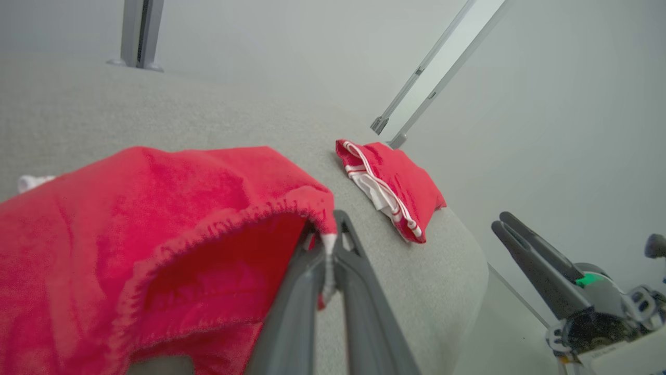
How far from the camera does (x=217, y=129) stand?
0.25m

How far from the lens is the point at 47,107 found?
0.513 feet

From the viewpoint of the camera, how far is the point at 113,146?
0.17 m
